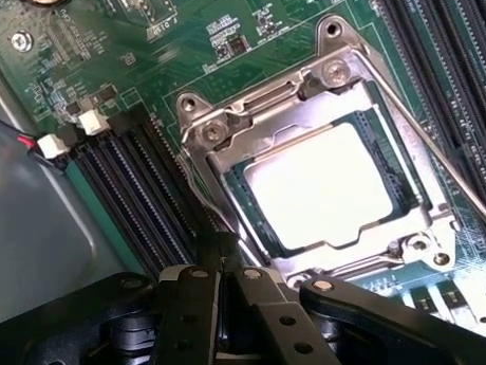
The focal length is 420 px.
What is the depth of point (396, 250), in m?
0.154
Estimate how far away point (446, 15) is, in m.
0.126
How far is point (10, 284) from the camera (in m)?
0.134
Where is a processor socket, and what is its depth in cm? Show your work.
Pixel: (315, 169)
Opposite edges: (226, 220), (412, 131)
Size in the image = √((412 − 226)² + (220 − 131)²) = 206 px
True size ≈ 7.4 cm
Distance from the camera = focal length × true size / size in the image = 420 × 7.4 / 206 = 15.1 cm
